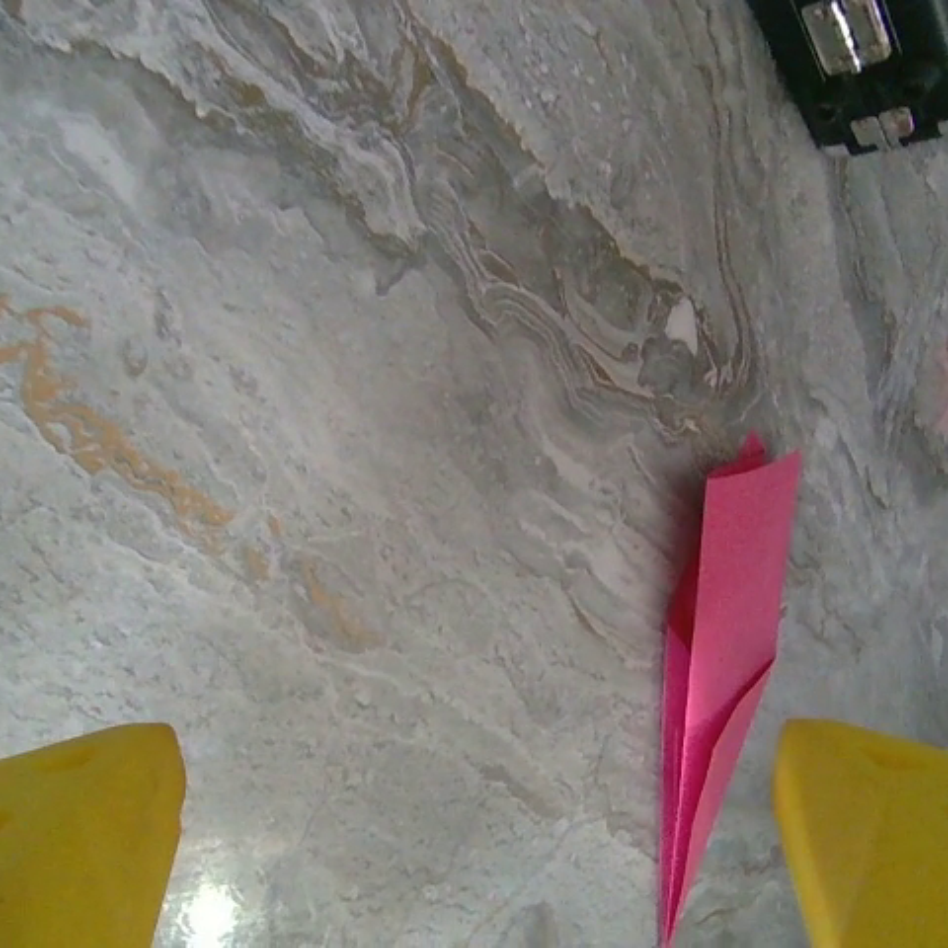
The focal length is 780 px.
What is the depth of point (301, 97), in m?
0.174
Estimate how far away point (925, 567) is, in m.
0.480
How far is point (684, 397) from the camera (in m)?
0.286
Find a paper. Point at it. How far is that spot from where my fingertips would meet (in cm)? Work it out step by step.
Where the fingertips would meet: at (474, 766), depth ≈ 9.3 cm
Paper: at (723, 611), depth ≈ 29.1 cm
Ahead = object depth - fingertip depth = 29.1 - 9.3 = 19.8 cm
Right of the fingertips ≈ 9.6 cm
Down from the fingertips ≈ 1.6 cm
Distance = √(ahead² + right² + down²) = √(19.8² + 9.6² + 1.6²) = 22.1 cm
